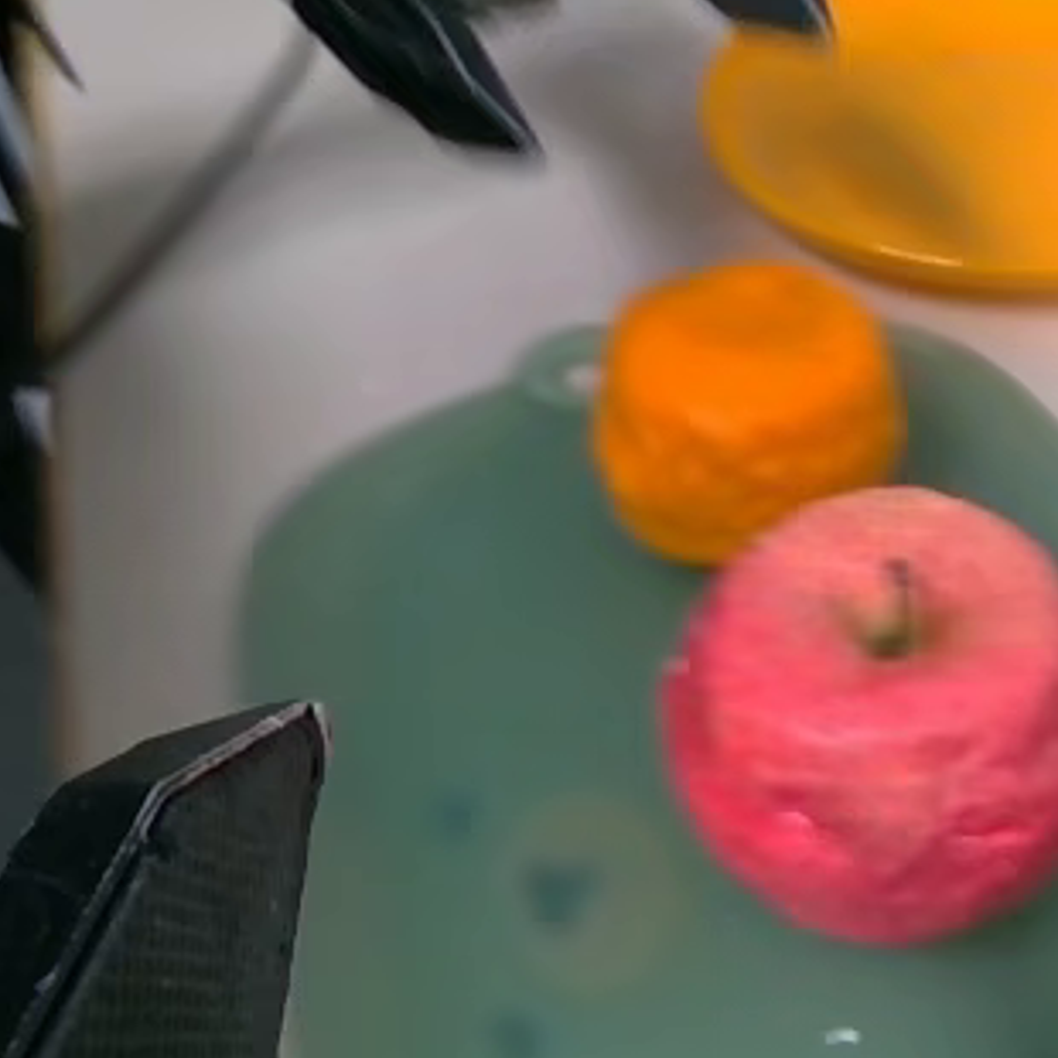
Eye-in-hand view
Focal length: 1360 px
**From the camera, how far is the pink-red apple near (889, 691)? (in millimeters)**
Roughly 213mm.

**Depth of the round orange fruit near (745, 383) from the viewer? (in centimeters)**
Its depth is about 27.8cm.

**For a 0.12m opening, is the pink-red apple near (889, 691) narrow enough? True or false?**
true

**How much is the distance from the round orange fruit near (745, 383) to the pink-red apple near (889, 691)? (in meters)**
About 0.092m apart.

